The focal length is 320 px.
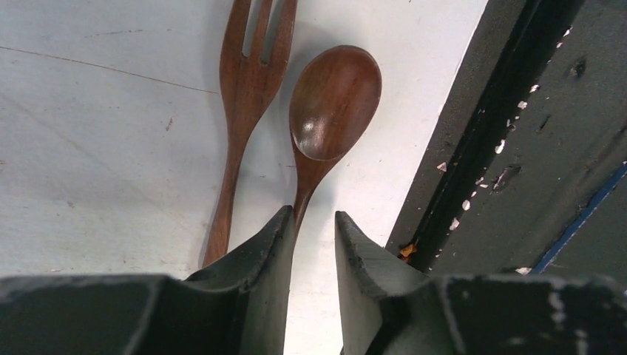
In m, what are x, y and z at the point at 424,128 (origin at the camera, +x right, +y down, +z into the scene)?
(0.048, -0.022, 0.139)

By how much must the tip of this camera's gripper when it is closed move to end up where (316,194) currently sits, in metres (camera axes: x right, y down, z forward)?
(0.002, -0.010, 0.009)

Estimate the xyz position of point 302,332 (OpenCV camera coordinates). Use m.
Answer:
(-0.009, 0.108, 0.224)

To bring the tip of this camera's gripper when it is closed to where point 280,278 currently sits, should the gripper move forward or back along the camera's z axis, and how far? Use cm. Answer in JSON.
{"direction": "back", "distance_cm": 5.0}

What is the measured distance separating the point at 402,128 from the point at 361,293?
0.304ft

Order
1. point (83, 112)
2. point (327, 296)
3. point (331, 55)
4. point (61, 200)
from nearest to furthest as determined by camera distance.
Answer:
1. point (331, 55)
2. point (83, 112)
3. point (61, 200)
4. point (327, 296)

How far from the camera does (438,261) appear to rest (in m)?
0.180

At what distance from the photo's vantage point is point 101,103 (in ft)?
0.437

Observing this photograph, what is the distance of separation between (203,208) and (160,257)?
48 mm

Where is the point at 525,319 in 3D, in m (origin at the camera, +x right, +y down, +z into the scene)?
(0.021, 0.014, 0.031)

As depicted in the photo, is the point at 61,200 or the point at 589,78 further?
the point at 61,200

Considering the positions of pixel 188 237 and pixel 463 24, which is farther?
pixel 188 237

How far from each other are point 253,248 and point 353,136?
0.059 meters

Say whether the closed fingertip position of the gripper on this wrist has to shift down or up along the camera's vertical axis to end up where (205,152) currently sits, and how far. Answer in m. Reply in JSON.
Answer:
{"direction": "up", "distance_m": 0.030}

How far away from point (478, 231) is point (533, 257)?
0.041m

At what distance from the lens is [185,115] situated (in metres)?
0.136

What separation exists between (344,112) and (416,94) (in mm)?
35

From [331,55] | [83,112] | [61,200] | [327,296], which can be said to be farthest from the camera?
[327,296]

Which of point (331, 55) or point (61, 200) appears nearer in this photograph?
point (331, 55)

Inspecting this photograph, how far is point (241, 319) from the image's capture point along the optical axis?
5.1cm

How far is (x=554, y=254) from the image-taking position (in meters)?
0.172

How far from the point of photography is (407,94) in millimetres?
131

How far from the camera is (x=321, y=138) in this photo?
123 millimetres

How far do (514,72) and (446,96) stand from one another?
2.8 cm

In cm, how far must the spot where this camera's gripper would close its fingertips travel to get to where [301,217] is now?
1.2

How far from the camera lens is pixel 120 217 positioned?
0.167 meters

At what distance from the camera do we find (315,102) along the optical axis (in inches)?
4.55
